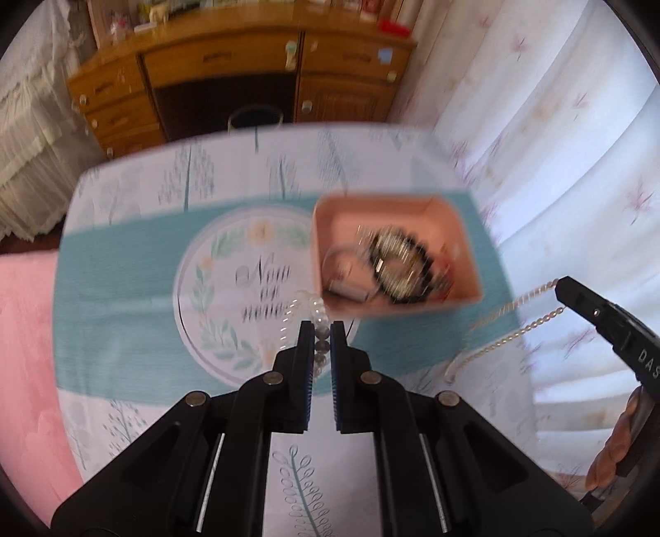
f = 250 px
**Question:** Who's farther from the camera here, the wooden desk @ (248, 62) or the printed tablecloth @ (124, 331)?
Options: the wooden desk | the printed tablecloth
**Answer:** the wooden desk

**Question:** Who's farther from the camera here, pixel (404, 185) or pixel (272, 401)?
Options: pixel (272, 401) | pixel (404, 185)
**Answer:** pixel (404, 185)

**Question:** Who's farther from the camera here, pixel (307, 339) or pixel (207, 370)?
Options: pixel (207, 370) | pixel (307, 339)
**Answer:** pixel (207, 370)

